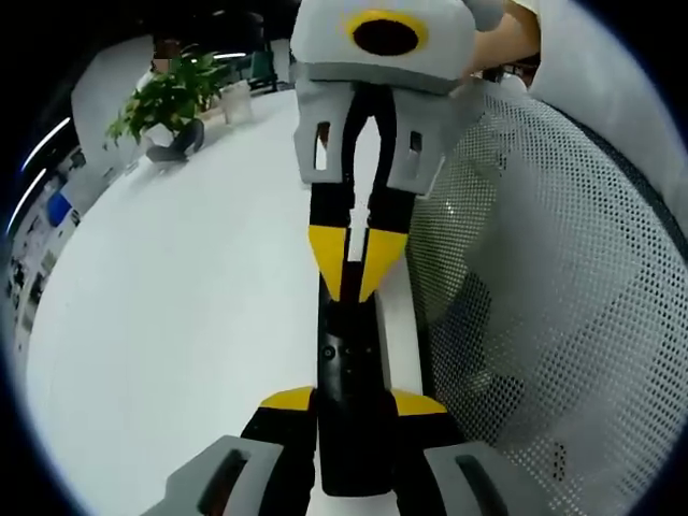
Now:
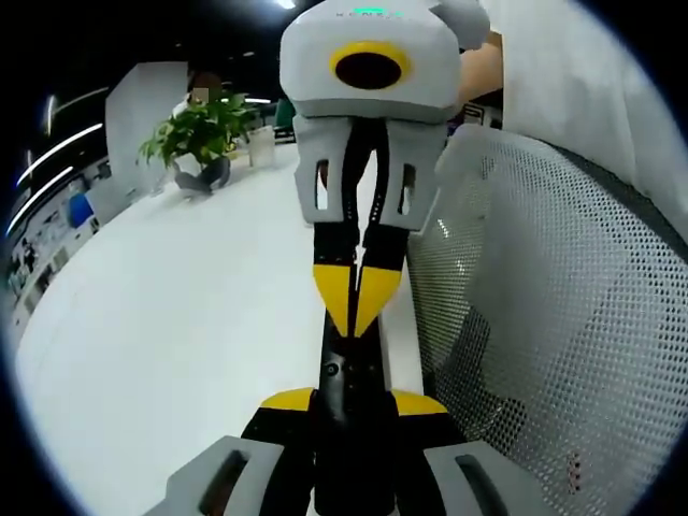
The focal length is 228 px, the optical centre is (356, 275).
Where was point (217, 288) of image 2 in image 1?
[203, 269]
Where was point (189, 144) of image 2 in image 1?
[158, 115]
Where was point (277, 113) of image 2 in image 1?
[253, 65]
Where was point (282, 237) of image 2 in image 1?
[265, 199]
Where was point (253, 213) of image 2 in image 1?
[232, 175]
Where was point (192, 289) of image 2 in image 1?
[178, 274]
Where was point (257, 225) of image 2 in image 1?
[237, 189]
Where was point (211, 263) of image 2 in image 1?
[193, 241]
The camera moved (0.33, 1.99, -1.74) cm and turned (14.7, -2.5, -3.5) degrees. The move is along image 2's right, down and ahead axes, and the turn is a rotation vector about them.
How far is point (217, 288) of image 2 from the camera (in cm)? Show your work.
In image 1: (203, 269)
Lens distortion: too large to triangulate
Depth by eye ~ 20.7 cm
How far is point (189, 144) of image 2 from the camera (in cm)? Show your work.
In image 1: (158, 115)
Lens distortion: too large to triangulate
Depth by eye ~ 42.8 cm
